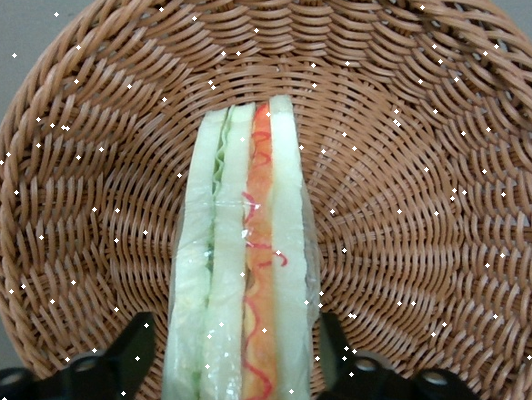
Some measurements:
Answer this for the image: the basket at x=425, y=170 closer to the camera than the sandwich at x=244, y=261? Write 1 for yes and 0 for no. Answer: 0
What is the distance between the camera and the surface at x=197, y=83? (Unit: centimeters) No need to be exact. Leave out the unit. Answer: 20
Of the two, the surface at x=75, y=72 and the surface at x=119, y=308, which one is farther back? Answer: surface at x=119, y=308
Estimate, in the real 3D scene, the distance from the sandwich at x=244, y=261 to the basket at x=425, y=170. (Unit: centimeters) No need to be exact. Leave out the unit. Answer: 13
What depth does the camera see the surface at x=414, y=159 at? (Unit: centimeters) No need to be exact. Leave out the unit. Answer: 20
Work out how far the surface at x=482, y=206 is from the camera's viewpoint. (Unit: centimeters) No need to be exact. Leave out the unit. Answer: 19
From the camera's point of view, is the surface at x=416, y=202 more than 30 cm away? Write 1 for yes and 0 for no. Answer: 0
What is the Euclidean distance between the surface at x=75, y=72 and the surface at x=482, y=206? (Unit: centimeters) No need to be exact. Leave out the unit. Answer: 22
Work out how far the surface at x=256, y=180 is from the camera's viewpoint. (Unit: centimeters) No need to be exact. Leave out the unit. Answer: 15
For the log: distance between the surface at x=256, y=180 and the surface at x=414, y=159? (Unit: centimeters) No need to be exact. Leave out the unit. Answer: 10
